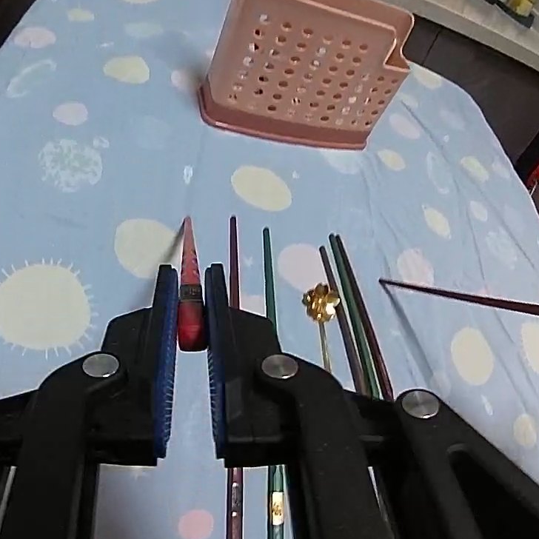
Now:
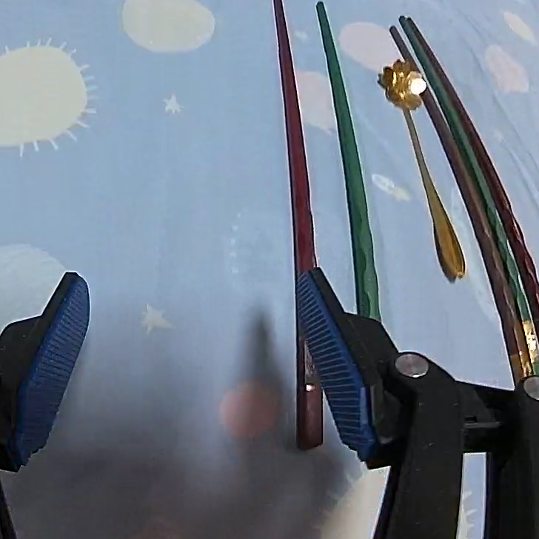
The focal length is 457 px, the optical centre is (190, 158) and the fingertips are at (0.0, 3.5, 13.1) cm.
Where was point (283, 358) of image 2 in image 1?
[219, 497]
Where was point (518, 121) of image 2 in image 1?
[415, 318]
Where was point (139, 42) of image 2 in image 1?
[127, 267]
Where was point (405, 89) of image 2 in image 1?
[322, 311]
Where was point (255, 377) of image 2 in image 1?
[200, 506]
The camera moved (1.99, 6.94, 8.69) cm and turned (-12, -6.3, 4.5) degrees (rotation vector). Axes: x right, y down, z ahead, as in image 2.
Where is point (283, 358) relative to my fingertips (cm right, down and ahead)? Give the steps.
Match in image 1: (219, 497)
Lens distortion: too large to triangulate
Depth ~ 14.5 cm
Right of the camera ~ 3.2 cm
Down from the camera ~ 7.0 cm
From the fingertips = (right, down, depth) - fingertips = (3.2, 7.0, 14.5) - (0.0, 3.5, 13.1) = (3.2, 3.5, 1.4) cm
Would closing now pinch that exact spot? no
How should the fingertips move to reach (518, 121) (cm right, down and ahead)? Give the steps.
Match in image 1: (415, 318)
Lens distortion: too large to triangulate
Depth ~ 23.0 cm
Right of the camera ~ 20.4 cm
Down from the camera ~ -2.3 cm
From the fingertips = (right, down, depth) - fingertips = (20.4, -2.3, 23.0) - (0.0, 3.5, 13.1) = (20.4, -5.8, 9.9) cm
Would closing now pinch that exact spot? no
